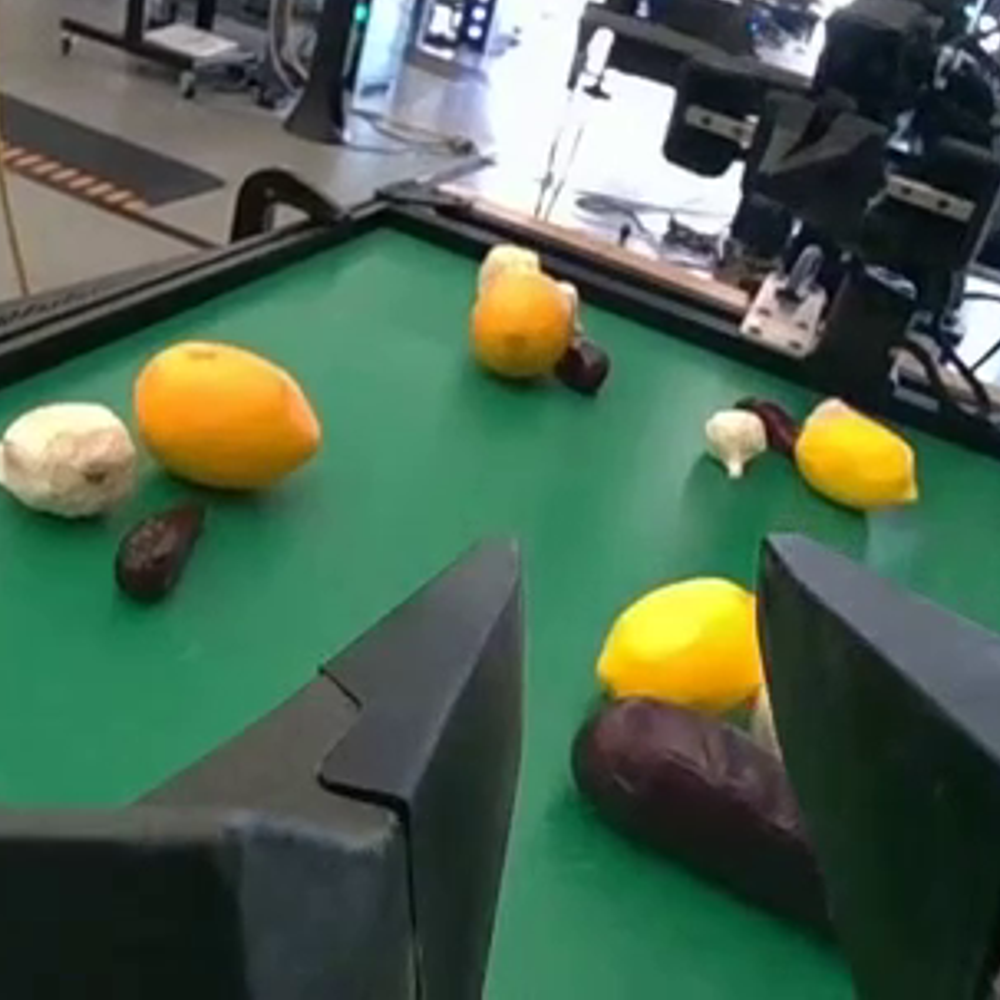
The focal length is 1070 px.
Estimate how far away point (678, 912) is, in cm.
32.1
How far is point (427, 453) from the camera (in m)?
0.525
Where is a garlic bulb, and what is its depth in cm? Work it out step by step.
Pixel: (61, 453)
Endpoints: (62, 404), (62, 516)
Apparent size = 516 - 404 = 112 px
Real size ≈ 4.1 cm
Depth = focal length · real size / apparent size = 1070 · 4.1 / 112 = 39.2 cm
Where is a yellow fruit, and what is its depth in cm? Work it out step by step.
Pixel: (229, 427)
Endpoints: (136, 414), (311, 414)
Apparent size = 311 - 136 = 175 px
Real size ≈ 6.8 cm
Depth = focal length · real size / apparent size = 1070 · 6.8 / 175 = 41.6 cm
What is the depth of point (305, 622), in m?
0.392
